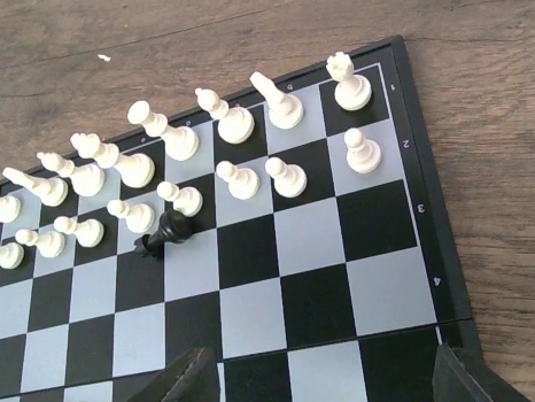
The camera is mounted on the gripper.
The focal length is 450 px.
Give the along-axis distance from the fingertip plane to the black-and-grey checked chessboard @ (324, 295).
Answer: 0.089 meters forward.
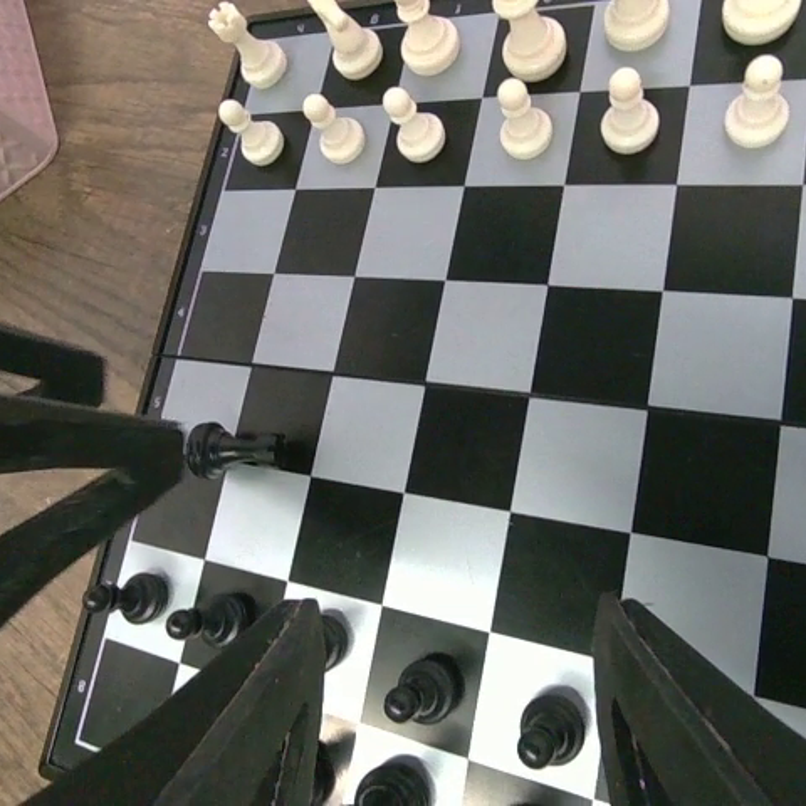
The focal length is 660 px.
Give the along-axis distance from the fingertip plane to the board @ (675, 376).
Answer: 0.085 meters forward.
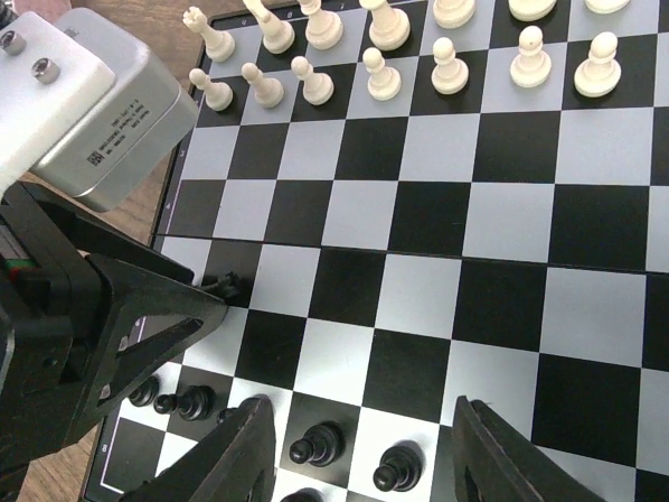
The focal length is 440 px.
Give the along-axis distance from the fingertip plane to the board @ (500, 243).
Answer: 0.086 meters forward.
